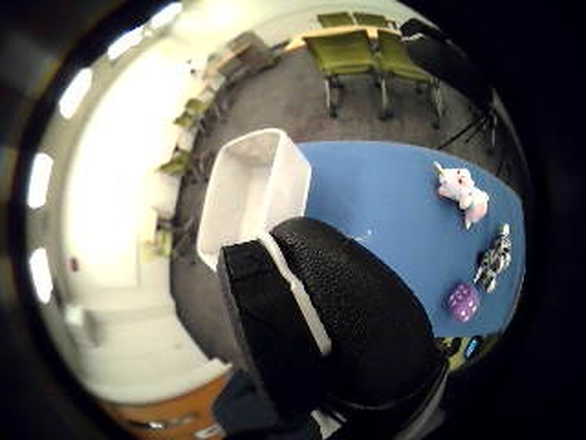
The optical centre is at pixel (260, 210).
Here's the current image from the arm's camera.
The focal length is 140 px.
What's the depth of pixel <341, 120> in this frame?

960 millimeters

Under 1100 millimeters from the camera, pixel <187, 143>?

No

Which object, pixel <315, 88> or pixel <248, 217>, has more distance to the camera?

Pixel <315, 88>

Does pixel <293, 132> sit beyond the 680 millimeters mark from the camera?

Yes

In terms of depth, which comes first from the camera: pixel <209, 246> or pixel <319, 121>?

Pixel <209, 246>

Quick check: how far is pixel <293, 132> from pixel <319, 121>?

259 millimeters

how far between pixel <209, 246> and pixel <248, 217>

154 millimeters

